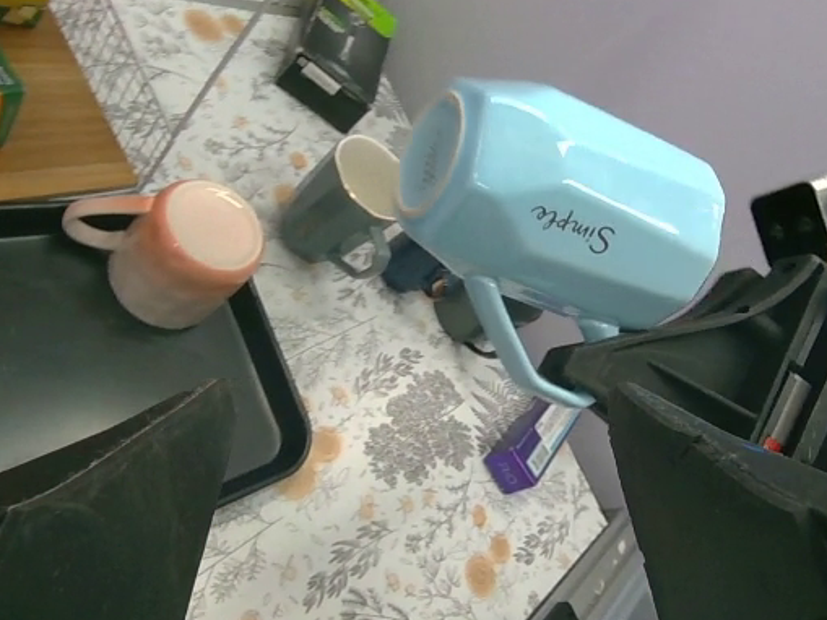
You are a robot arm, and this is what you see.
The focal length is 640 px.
A stop to keep the handle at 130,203 from being dragged toward the gripper should go on which side of the handle, left or right, in the camera's view? right
Assuming the lens faces north, is the handle east or west of the dark grey-green mug at 338,211? west
Suppose a light puff of air blows the dark grey-green mug at 338,211 slightly toward the camera's left. Do the dark grey-green mug at 338,211 and the pink ceramic mug at 190,249 end up closer together or further apart? closer together
